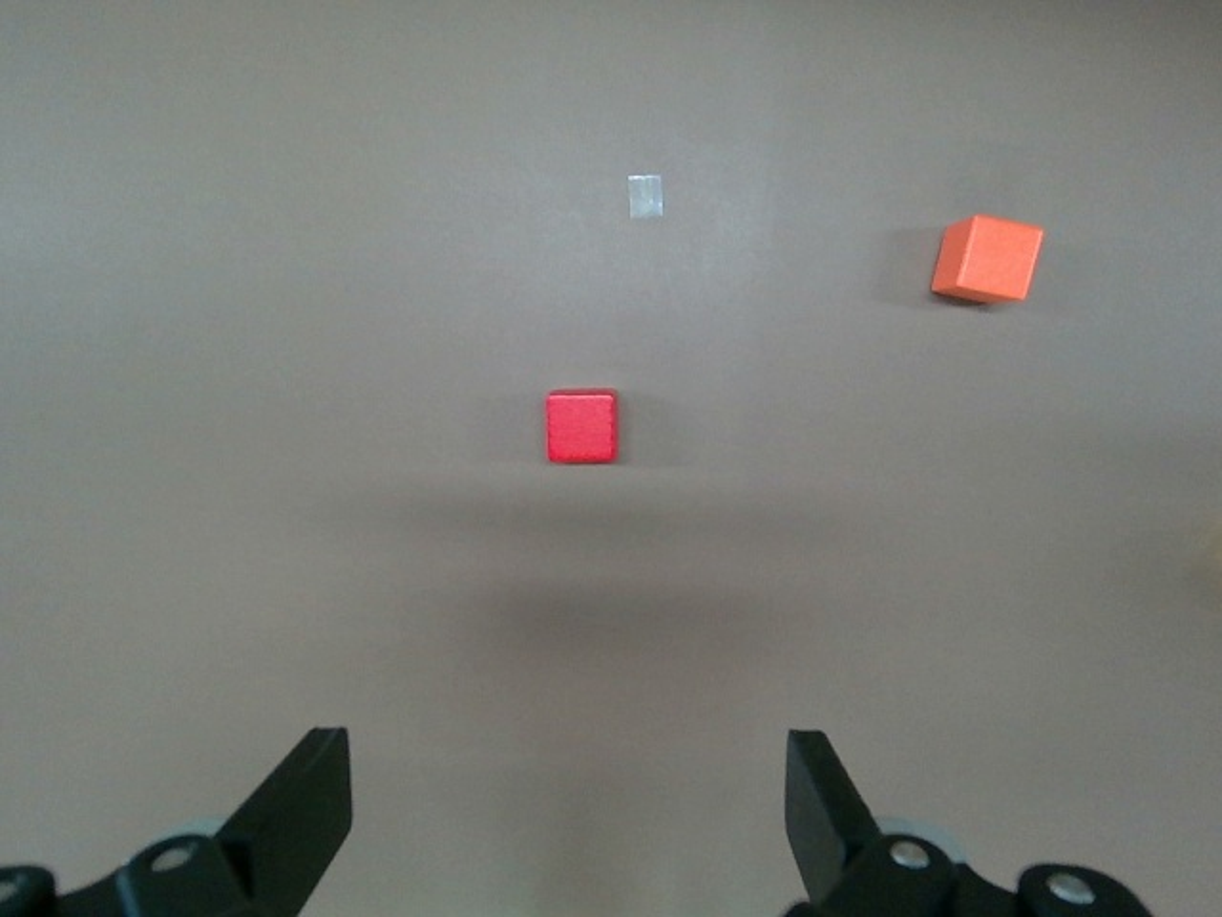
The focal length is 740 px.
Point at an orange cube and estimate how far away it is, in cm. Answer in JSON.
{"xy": [988, 258], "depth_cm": 50.4}
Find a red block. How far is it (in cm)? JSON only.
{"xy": [583, 426], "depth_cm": 52.5}
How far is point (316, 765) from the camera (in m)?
0.14
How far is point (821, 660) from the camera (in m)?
0.60
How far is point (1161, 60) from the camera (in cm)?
52.1
